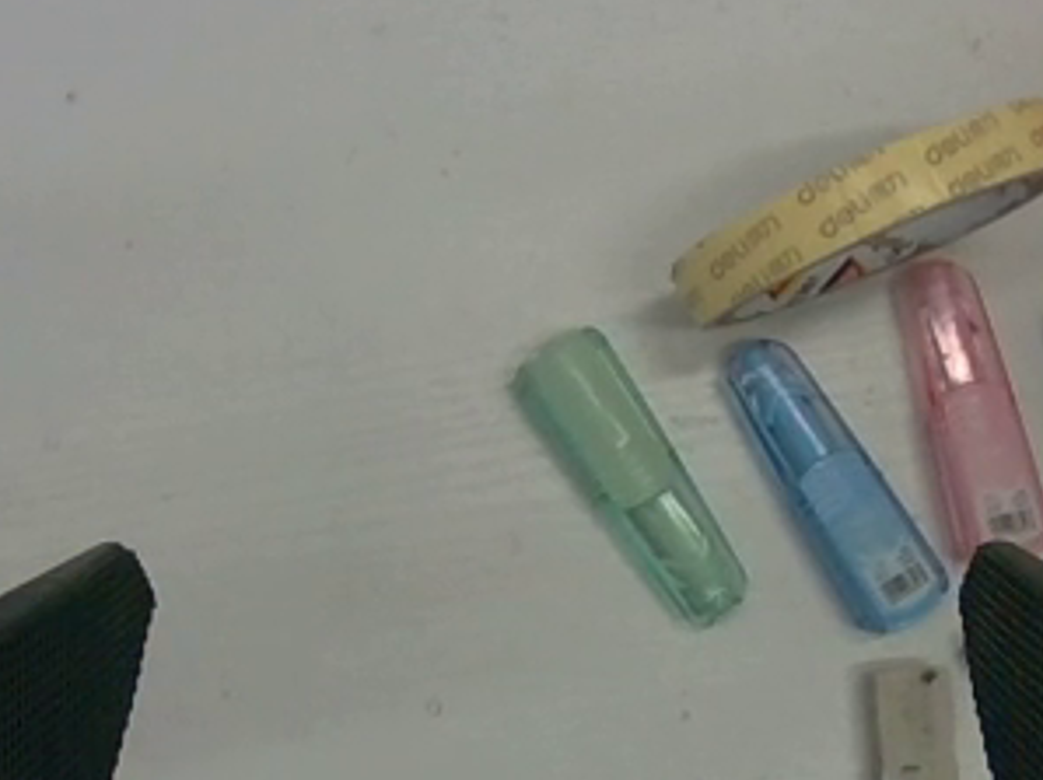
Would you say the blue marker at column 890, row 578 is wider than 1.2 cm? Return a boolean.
true

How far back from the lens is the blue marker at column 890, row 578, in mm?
358

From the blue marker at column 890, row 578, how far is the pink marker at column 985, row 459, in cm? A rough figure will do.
4

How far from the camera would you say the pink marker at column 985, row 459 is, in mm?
368

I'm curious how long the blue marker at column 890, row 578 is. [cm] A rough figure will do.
8

